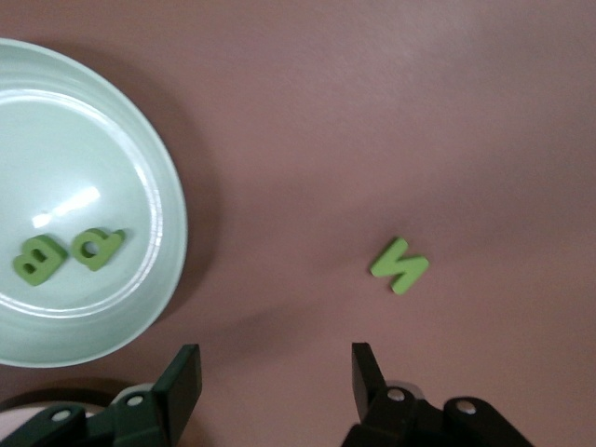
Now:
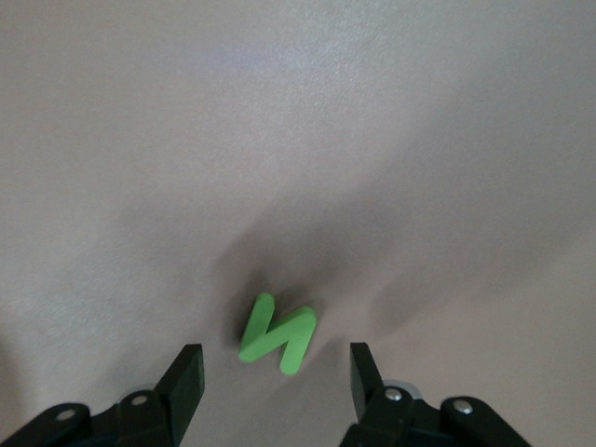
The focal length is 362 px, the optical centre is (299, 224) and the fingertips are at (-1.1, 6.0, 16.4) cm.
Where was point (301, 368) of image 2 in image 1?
[406, 292]
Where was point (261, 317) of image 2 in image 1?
[395, 249]
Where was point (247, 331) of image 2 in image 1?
[383, 256]
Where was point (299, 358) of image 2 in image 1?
[407, 286]
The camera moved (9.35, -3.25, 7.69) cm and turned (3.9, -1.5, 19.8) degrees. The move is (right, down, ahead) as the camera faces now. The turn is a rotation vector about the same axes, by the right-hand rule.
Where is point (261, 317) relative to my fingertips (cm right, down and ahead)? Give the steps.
Same point in image 1: (395, 249)
Lens distortion: small
With the camera's turn undone = (395, 249) rotated by (-3.9, 1.5, -19.8) degrees = (413, 238)
Disparity in x = 413 - 261 = 152 px
Pixels from centre = 413 - 299 = 114 px
Depth = (focal length × move right - pixels from centre × move ahead) / disparity = (362 × 9.35 - 114 × 7.69) / 152 = (3384.7 - 876.66) / 152 = 2508.04 / 152 = 16.5 cm
Right of the camera = (x - centre x) × depth / focal length = (261 - 299) × 16.5 / 362 = -1.7 cm
Down from the camera = (y - centre y) × depth / focal length = (317 - 224) × 16.5 / 362 = 4.2 cm
From the fingertips = (right, down, depth) - fingertips = (-1.7, 4.2, 16.5) - (-1.1, 6.0, 16.4) = (-0.6, -1.8, 0.1) cm
Between the fingers? maybe
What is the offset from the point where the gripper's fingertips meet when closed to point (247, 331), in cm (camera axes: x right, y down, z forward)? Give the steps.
Same point in image 1: (383, 256)
Lens distortion: small
With the camera's turn undone = (383, 256) rotated by (-3.9, 1.5, -19.8) degrees = (404, 248)
Disparity in x = 404 - 247 = 157 px
Pixels from centre = 404 - 299 = 105 px
Depth = (focal length × move right - pixels from centre × move ahead) / disparity = (362 × 9.35 - 105 × 7.69) / 157 = (3384.7 - 807.45) / 157 = 2577.25 / 157 = 16.4 cm
Right of the camera = (x - centre x) × depth / focal length = (247 - 299) × 16.4 / 362 = -2.4 cm
Down from the camera = (y - centre y) × depth / focal length = (331 - 224) × 16.4 / 362 = 4.8 cm
From the fingertips = (right, down, depth) - fingertips = (-2.4, 4.8, 16.4) - (-1.1, 6.0, 16.4) = (-1.3, -1.2, 0.0) cm
Between the fingers? maybe
